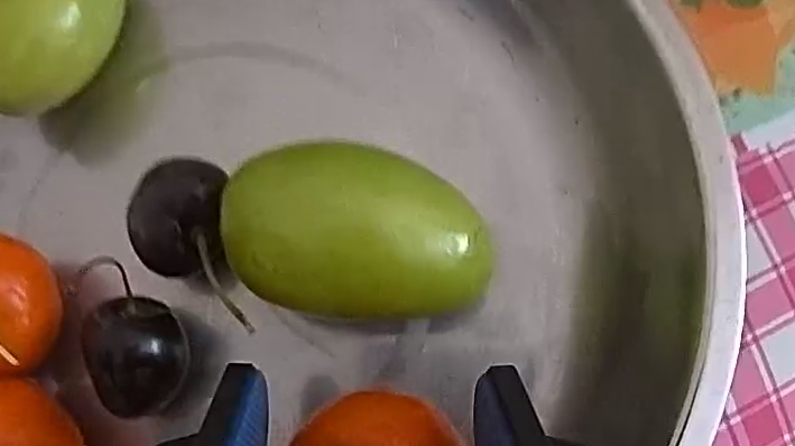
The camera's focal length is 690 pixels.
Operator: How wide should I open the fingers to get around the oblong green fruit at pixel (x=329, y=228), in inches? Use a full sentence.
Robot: From the image, the width of the oblong green fruit at pixel (x=329, y=228) is estimated at 1.3 in.
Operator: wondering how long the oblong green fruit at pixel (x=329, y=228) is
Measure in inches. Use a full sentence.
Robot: The real-world length of the oblong green fruit at pixel (x=329, y=228) comes to approximately 2.0 in.
